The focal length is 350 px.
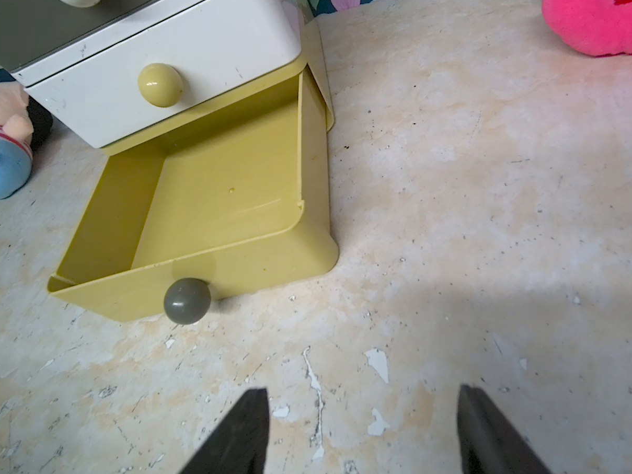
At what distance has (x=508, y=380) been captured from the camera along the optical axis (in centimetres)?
17.5

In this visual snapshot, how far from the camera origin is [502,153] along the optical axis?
0.24 meters

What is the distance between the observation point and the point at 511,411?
16.9cm

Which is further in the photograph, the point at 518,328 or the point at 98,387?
the point at 98,387

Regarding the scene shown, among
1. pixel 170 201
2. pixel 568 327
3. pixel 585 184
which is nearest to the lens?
pixel 568 327

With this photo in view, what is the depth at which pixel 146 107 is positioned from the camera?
287mm

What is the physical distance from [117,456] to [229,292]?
0.12 m

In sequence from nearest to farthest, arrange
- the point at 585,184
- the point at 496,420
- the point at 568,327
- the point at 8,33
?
1. the point at 496,420
2. the point at 568,327
3. the point at 585,184
4. the point at 8,33

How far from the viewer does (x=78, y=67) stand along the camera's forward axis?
261 mm

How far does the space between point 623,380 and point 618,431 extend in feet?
0.07

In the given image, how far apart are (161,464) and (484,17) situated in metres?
0.43

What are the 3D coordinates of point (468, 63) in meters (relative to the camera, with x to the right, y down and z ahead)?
(0.140, -0.149, 0.298)

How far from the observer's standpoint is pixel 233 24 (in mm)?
242

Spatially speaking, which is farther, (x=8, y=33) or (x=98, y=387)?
(x=98, y=387)

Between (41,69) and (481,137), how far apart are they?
323mm

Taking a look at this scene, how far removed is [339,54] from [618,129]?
28.3 cm

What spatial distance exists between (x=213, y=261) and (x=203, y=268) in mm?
12

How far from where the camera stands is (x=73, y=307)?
0.35 m

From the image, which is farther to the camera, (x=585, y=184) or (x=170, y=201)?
(x=170, y=201)

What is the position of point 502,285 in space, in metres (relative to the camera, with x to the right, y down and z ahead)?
(0.110, 0.026, 0.198)

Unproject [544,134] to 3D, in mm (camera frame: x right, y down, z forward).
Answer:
(165, -69, 232)

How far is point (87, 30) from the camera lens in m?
0.24

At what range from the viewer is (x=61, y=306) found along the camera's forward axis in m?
0.36
